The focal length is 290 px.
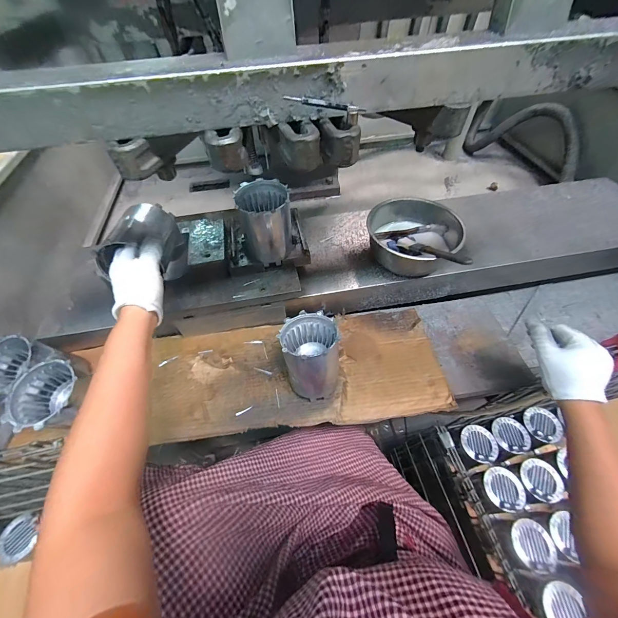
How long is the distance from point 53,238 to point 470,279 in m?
0.98

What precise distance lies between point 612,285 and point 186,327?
96.7 centimetres

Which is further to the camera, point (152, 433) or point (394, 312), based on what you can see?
point (394, 312)

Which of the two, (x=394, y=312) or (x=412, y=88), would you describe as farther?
(x=394, y=312)

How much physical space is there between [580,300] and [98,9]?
104.5 cm

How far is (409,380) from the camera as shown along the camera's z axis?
506mm

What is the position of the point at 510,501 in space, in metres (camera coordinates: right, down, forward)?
(0.435, 0.415, 0.616)

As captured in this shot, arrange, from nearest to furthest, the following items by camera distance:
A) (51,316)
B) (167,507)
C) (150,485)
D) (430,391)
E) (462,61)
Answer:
(462,61) → (167,507) → (150,485) → (430,391) → (51,316)

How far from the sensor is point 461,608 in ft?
0.77

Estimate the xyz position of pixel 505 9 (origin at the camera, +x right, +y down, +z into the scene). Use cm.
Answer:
(16.5, -25.2, 24.0)

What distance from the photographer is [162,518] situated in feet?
1.14

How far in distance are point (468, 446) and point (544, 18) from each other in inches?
29.94

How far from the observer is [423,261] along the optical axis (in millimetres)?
531

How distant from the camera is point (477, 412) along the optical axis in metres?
0.60

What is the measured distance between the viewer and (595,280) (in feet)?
2.25

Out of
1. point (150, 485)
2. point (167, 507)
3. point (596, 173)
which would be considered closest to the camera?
point (167, 507)

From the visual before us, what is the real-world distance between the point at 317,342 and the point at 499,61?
39.8cm

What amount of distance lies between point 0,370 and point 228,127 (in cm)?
55.2

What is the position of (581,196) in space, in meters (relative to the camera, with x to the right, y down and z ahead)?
(0.679, -0.281, 0.713)

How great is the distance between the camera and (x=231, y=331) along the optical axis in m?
0.59

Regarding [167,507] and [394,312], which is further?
[394,312]

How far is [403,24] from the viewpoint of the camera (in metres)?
0.33

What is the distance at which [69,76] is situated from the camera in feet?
0.72
